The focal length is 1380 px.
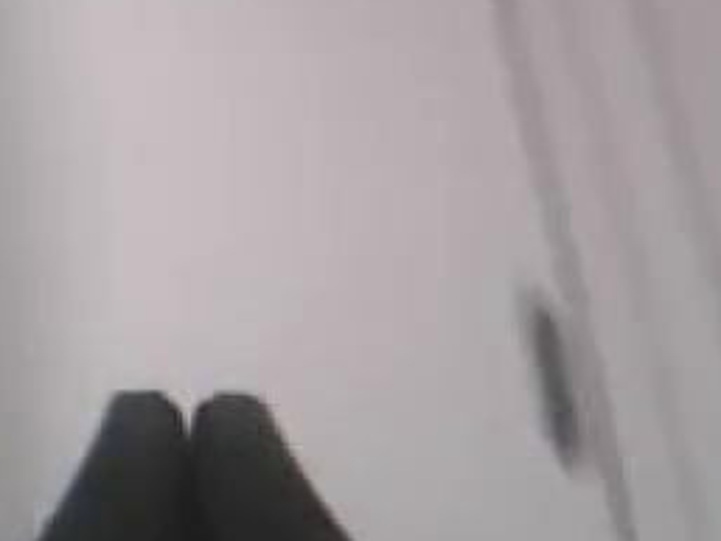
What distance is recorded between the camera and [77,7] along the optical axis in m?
0.991

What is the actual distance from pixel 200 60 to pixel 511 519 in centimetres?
36.5

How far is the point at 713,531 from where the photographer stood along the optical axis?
710 millimetres

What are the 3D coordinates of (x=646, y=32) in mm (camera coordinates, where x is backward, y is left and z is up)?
(-763, -154, 127)

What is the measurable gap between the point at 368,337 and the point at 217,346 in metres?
0.113

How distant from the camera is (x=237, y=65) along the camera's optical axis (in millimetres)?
909

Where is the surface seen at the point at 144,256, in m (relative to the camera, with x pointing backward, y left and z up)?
(-0.935, 0.145, 0.005)

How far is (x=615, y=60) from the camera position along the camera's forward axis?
770mm

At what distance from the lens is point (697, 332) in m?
0.728

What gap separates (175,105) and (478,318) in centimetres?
27.4

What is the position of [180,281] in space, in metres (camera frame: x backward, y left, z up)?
(-0.916, 0.117, -0.012)

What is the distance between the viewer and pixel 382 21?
0.854 metres

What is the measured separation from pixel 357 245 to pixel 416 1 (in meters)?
0.154

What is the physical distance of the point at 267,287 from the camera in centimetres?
87.7

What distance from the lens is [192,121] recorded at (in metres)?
0.924

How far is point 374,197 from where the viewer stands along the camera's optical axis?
0.844 meters

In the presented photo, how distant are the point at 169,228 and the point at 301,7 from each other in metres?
0.174
